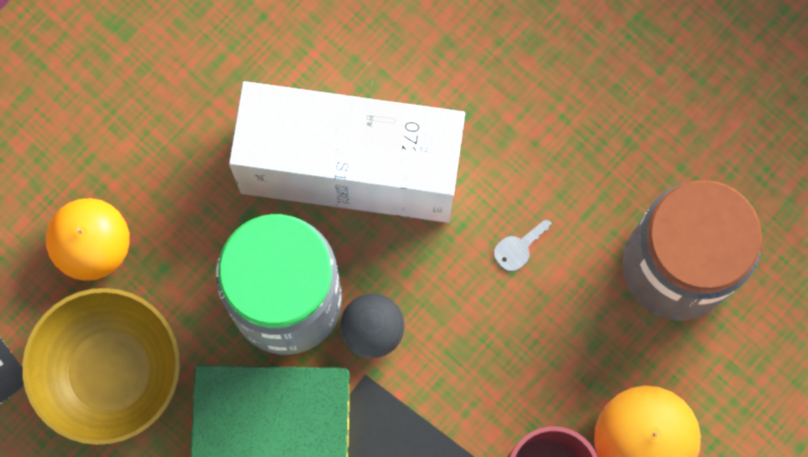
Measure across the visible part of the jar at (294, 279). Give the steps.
Physical size ≈ 8.1 cm
Edges: (223, 303), (335, 266)
Size in the image = sqrt((335 - 223)^2 + (303 - 266)^2) = 118 px
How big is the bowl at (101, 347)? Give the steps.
Physical size ≈ 11.4 cm
Edges: (101, 288), (101, 443)
Size in the image = 443 - 288 = 155 px
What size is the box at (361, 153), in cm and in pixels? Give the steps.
Physical size ≈ 16.2 cm
Edges: (234, 136), (456, 167)
Size in the image = sqrt((456 - 234)^2 + (167 - 136)^2) = 224 px
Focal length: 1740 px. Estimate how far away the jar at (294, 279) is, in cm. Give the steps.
Depth = focal length * physical size / size in the image = 1740 * 8.1 / 118 = 119.4 cm
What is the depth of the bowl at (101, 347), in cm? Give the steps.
Depth = focal length * physical size / size in the image = 1740 * 11.4 / 155 = 128.0 cm
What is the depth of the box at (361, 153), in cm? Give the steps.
Depth = focal length * physical size / size in the image = 1740 * 16.2 / 224 = 125.8 cm
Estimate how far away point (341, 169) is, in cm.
124.6
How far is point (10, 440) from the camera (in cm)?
130.5
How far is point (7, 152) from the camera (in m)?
1.349
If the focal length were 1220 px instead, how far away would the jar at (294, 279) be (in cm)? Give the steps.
Depth = focal length * physical size / size in the image = 1220 * 8.1 / 118 = 83.7 cm
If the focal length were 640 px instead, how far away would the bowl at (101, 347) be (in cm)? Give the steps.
Depth = focal length * physical size / size in the image = 640 * 11.4 / 155 = 47.1 cm
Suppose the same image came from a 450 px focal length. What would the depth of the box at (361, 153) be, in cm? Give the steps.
Depth = focal length * physical size / size in the image = 450 * 16.2 / 224 = 32.5 cm
